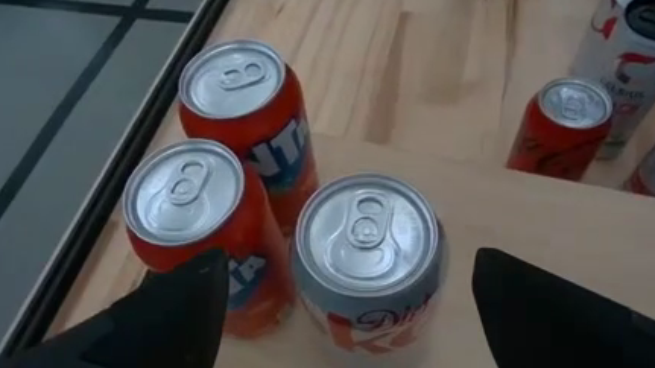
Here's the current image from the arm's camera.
the red can at (566,126) distance (gripper tips) (cm) = 33.3
the silver can at (370,237) lateral displacement (cm; positive means left) = -1.2
camera depth of the silver can at (370,237) (cm) = 18.3
